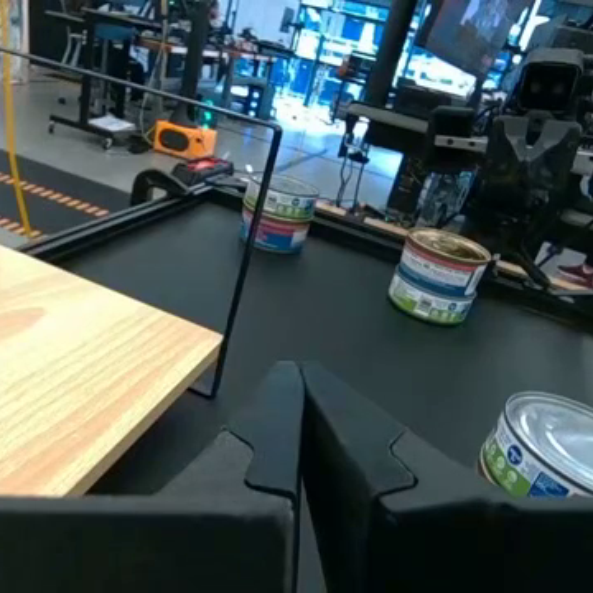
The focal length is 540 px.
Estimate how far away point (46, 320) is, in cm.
31.3
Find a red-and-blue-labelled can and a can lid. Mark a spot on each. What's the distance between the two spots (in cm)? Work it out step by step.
Red-and-blue-labelled can: at (443, 264), depth ≈ 52.2 cm
Can lid: at (587, 445), depth ≈ 26.6 cm
Difference in the image plane ≈ 11.1 cm
Depth difference = 52.2 - 26.6 = 25.6 cm
Straight-line distance = √(difference in the image plane² + depth difference²) = √(11.1² + 25.6²) = 27.9 cm
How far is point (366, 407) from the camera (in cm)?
8.3
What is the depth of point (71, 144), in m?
4.02
